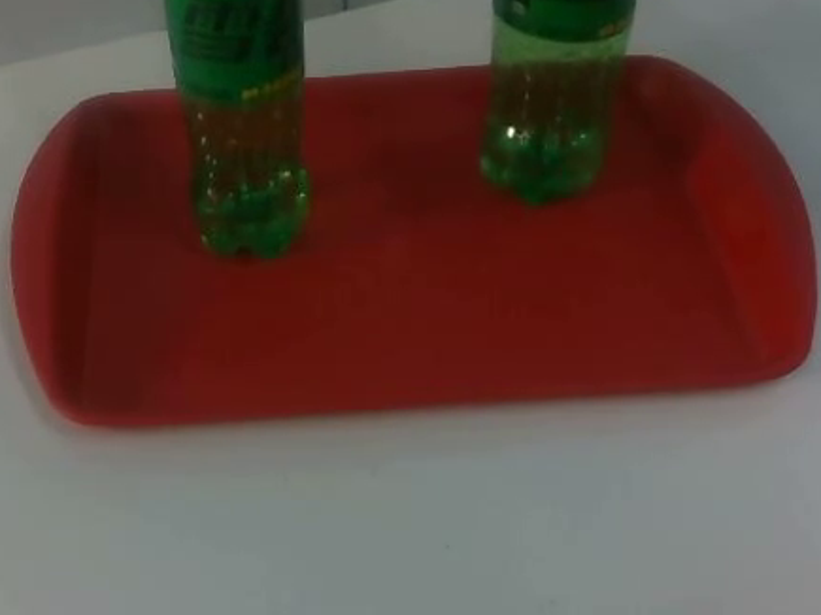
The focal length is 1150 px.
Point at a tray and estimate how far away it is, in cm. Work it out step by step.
Position in the image: (431, 289)
Opposite edges: (11, 266), (804, 214)
Size in the image = sqrt((804 - 11)**2 + (266 - 214)**2) = 795 px
True size ~ 37.8 cm
Depth = focal length * true size / size in the image = 1150 * 37.8 / 795 = 54.7 cm
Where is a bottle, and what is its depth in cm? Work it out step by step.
Position in the image: (233, 34)
Opposite edges: (188, 123), (301, 119)
Size in the image = sqrt((301 - 188)**2 + (123 - 119)**2) = 113 px
True size ~ 5.3 cm
Depth = focal length * true size / size in the image = 1150 * 5.3 / 113 = 53.9 cm
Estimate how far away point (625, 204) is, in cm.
60.1
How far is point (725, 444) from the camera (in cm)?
50.3
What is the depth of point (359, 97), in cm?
66.6
